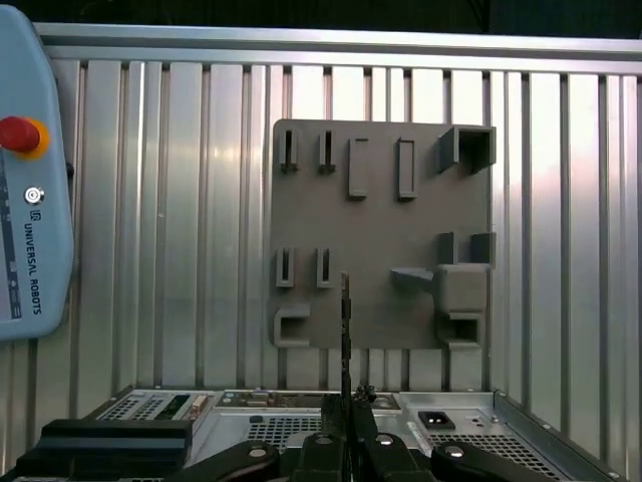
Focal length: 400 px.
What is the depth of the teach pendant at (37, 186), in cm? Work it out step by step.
True size ≈ 26.3 cm
Opposite edges: (37, 36), (37, 336)
Apparent size = 336 − 36 = 300 px
Distance from the camera = focal length × true size ÷ apparent size = 400 × 26.3 ÷ 300 = 35.1 cm
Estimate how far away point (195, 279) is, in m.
0.378
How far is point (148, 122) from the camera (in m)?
0.380
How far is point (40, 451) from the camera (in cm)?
22.9
